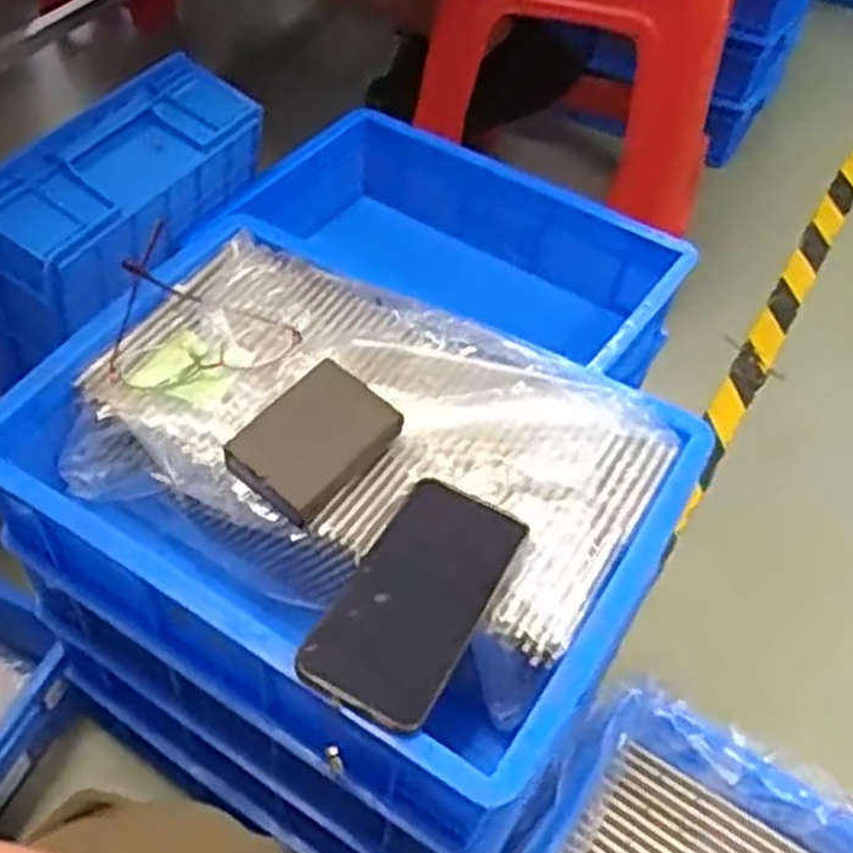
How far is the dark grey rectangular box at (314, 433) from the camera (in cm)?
60.1
